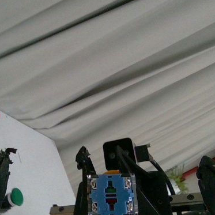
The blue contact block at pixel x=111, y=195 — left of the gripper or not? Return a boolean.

false

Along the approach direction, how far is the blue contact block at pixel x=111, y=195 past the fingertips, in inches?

1.1

